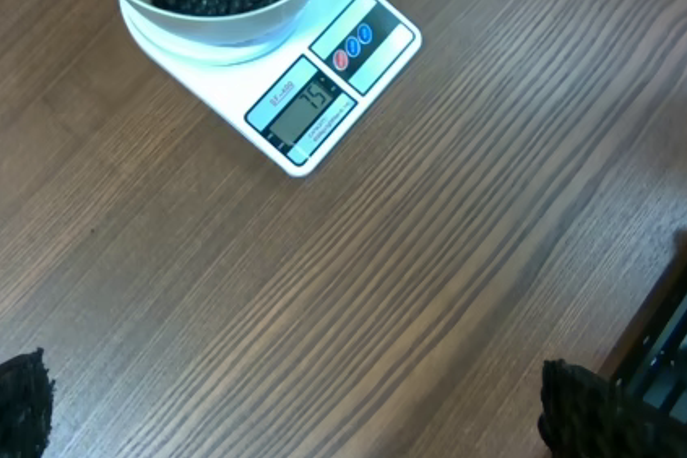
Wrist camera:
1. What is the separation between the fingertips and the white scale near [293, 85] (centimetres)?
About 31.1 cm
